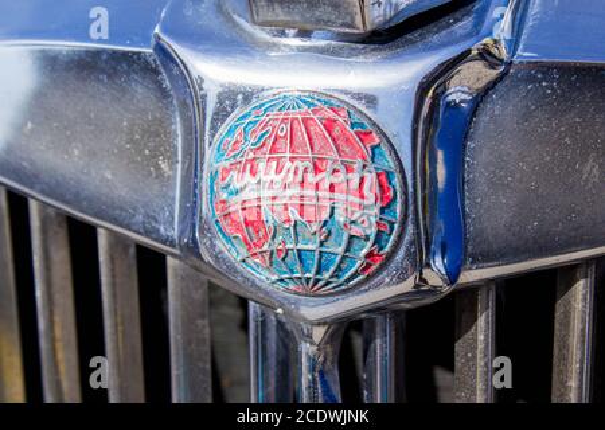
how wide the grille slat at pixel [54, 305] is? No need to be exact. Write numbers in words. one centimetre
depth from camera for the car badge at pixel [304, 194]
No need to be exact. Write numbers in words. thirty-seven centimetres
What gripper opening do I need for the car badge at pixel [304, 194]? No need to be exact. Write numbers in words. five centimetres
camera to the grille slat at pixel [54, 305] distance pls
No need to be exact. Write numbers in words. forty-seven centimetres
